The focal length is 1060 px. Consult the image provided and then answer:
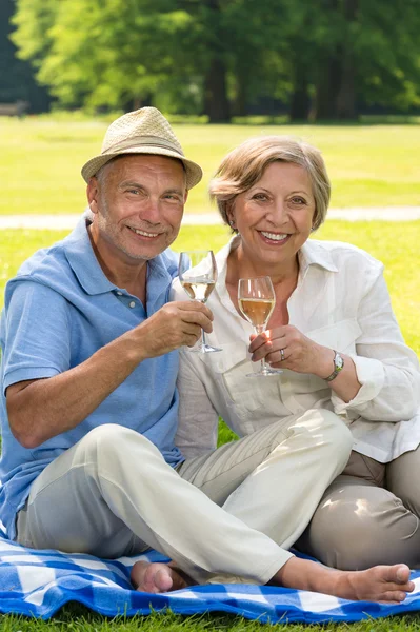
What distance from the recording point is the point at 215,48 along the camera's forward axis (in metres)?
47.8

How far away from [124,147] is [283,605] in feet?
5.93

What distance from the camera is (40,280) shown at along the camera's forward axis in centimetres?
400

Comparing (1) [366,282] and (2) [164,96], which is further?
(2) [164,96]

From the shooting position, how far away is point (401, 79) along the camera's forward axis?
55.0 meters

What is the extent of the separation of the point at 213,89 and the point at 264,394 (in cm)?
4491

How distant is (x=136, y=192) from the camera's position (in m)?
4.14

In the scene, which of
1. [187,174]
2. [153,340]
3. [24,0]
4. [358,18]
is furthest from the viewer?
[24,0]

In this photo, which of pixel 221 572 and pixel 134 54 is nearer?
pixel 221 572

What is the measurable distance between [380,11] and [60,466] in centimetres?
4570

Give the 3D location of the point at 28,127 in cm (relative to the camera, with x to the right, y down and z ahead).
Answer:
(-687, -713, 4034)

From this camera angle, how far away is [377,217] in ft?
50.1

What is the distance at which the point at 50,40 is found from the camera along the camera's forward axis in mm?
69250

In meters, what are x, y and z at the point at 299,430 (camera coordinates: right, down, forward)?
(0.34, 0.44, 4.09)

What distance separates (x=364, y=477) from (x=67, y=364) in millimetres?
1321

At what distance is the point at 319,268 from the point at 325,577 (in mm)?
1341

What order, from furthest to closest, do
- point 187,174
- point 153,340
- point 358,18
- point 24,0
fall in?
point 24,0 → point 358,18 → point 187,174 → point 153,340

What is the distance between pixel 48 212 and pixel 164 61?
3479 centimetres

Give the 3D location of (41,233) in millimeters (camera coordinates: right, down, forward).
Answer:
(-2187, -1073, 13812)

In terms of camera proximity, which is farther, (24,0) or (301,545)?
(24,0)

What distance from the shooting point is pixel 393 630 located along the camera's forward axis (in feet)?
11.5

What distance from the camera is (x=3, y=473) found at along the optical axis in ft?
13.8

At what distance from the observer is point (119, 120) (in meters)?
4.36
